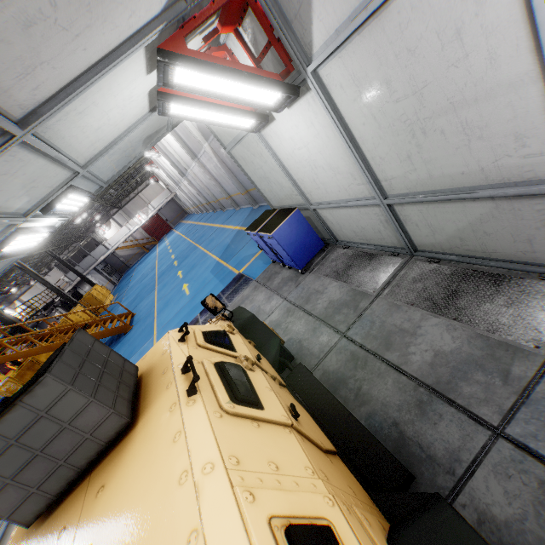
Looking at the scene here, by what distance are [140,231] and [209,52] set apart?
50903 mm

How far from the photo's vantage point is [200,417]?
1325mm

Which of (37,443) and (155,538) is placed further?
(37,443)

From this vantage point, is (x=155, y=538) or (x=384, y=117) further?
(x=384, y=117)

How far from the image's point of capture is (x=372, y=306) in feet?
13.2

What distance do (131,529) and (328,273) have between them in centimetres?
477

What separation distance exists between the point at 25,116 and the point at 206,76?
1.77m

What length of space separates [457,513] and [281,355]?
107 inches

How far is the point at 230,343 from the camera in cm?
254

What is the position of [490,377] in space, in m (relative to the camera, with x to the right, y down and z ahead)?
(1.98, 0.95, 2.47)

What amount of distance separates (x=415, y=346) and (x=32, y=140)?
14.3ft

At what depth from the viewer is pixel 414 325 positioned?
11.0ft

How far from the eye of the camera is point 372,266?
4.68 metres

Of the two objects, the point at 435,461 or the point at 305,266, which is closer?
the point at 435,461

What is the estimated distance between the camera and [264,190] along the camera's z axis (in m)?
6.93

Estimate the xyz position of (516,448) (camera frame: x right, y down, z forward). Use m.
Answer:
(1.84, 1.32, 2.05)

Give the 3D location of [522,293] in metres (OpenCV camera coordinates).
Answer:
(2.57, 0.21, 2.81)

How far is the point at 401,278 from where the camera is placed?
4055 mm

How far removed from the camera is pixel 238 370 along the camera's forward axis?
77.6 inches

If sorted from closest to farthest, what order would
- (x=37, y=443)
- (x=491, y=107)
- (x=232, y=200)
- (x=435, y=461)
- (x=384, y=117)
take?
(x=37, y=443), (x=491, y=107), (x=435, y=461), (x=384, y=117), (x=232, y=200)

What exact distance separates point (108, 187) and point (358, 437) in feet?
103

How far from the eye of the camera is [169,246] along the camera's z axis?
1221 inches

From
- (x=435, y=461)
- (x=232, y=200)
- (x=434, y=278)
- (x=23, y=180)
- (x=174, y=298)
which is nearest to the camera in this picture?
(x=435, y=461)
